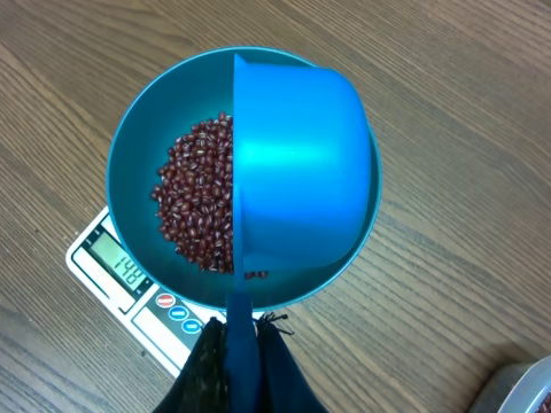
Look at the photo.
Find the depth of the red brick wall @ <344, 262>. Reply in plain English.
I can't tell, because I don't see any red brick wall.
Which is farther from the spot the photo was taken from, the white scale @ <110, 266> or the spot at pixel <526, 389>? Reply in plain English.
Comparing how far the white scale @ <110, 266> and the spot at pixel <526, 389> are from the camera, the farther is the white scale @ <110, 266>.
Range to the spot at pixel <494, 32>? Reply in plain English.
Measured from the camera, the spot at pixel <494, 32> is 36.9 cm away.
In this image, which is closer: the blue bowl @ <134, 149> or the spot at pixel <95, 258>? Reply in plain English.
Of the blue bowl @ <134, 149> and the spot at pixel <95, 258>, nearest the camera position is the blue bowl @ <134, 149>.
How far is the spot at pixel <153, 130> from me, looking through this camera? Reply in plain English.
The camera's distance to the spot at pixel <153, 130> comes out to 25.8 cm.
